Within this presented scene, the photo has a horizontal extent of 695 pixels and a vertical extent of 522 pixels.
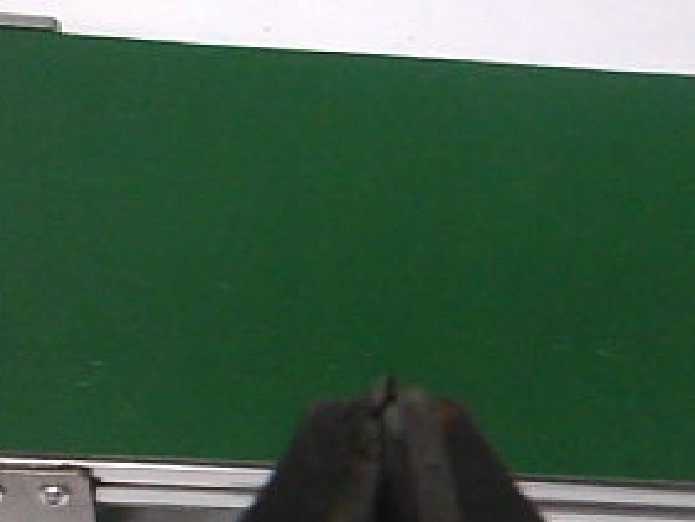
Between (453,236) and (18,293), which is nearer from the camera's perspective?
(18,293)

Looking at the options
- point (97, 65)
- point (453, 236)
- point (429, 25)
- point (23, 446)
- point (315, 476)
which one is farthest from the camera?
point (429, 25)

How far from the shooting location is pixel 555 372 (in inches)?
12.61

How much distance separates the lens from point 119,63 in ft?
1.240

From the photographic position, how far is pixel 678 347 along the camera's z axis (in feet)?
1.075

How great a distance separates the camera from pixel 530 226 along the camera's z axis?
1.148ft

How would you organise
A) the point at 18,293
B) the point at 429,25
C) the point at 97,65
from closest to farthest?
the point at 18,293
the point at 97,65
the point at 429,25

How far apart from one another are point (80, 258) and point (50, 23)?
0.307ft

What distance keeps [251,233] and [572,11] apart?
0.233m

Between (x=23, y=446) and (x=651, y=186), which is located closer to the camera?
(x=23, y=446)

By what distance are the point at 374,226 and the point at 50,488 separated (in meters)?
0.113

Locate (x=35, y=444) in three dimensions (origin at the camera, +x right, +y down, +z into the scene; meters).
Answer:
(-0.075, 0.044, 0.298)

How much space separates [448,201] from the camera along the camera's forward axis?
1.160ft

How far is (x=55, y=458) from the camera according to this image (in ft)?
0.972

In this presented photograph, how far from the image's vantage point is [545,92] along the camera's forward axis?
38.3 centimetres

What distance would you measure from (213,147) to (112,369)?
0.080m

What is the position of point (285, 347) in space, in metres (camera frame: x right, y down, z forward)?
(-0.016, 0.023, 0.320)

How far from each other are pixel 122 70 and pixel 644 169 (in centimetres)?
16.4

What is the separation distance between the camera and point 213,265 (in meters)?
0.334

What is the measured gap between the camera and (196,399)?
0.308 metres

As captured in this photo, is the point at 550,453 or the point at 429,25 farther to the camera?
the point at 429,25

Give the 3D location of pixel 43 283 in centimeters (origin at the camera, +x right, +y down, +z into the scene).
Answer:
(-8.1, 0.6, 32.7)

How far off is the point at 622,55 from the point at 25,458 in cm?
30.7
